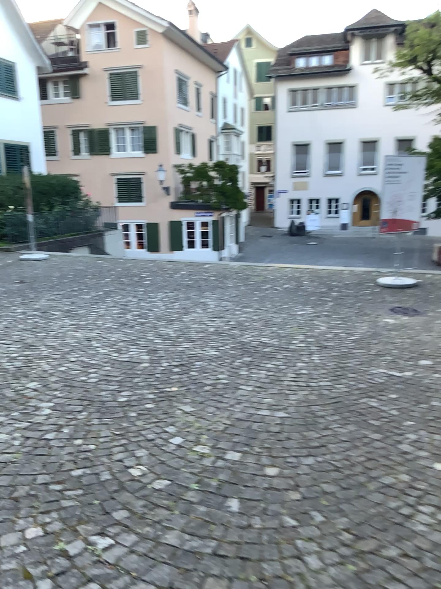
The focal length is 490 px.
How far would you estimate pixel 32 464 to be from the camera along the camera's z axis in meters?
2.47

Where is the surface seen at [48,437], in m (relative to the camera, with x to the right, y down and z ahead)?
(-0.98, 0.85, 2.77)

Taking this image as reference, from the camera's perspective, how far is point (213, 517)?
2.06 meters

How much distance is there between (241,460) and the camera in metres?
2.55

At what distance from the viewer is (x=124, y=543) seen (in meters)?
1.89

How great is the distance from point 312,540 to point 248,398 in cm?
154

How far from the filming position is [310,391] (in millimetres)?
3594

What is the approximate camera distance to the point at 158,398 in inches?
134

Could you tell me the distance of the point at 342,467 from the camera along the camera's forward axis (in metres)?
2.49

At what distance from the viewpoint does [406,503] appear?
2.18 metres

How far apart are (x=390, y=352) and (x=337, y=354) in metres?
0.54

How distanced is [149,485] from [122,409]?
37.4 inches

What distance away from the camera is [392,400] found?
11.3ft

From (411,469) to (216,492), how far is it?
1.02 m

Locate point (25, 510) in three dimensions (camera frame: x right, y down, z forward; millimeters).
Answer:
(-834, 954, 2088)

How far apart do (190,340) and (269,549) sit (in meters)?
3.16

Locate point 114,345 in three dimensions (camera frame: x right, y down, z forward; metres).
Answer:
(-1.02, 0.56, 4.75)
